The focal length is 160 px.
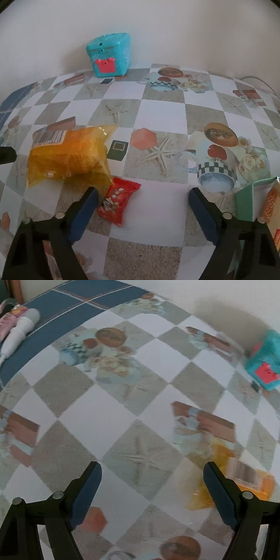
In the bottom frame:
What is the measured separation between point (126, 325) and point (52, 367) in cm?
13.5

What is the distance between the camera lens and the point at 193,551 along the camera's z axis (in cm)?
12.0

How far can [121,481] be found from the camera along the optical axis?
0.469ft

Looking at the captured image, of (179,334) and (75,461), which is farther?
(179,334)

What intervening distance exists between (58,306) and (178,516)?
0.42 meters

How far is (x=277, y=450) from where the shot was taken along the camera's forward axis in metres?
0.18

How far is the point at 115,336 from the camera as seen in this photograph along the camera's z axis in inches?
8.23

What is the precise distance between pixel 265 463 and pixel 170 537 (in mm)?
168

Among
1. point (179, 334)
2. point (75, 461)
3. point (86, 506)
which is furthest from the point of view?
point (179, 334)

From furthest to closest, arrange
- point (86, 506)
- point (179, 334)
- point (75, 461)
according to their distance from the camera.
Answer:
1. point (179, 334)
2. point (75, 461)
3. point (86, 506)

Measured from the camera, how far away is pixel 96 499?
0.13m

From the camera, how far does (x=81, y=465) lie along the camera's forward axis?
14.4cm

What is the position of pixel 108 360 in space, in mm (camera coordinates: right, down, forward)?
(-43, -78, 191)

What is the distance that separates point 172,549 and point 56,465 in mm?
153

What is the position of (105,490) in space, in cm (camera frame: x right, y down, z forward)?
(-3.5, 6.8, 13.8)

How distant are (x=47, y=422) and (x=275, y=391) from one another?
0.39 m

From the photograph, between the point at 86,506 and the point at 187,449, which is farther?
the point at 187,449

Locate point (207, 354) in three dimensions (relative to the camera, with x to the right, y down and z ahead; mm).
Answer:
(110, -109, 222)

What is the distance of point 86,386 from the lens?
0.571ft

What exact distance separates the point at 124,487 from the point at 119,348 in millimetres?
176

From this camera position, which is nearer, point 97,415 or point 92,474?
point 92,474

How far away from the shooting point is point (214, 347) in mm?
233

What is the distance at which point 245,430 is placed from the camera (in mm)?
181
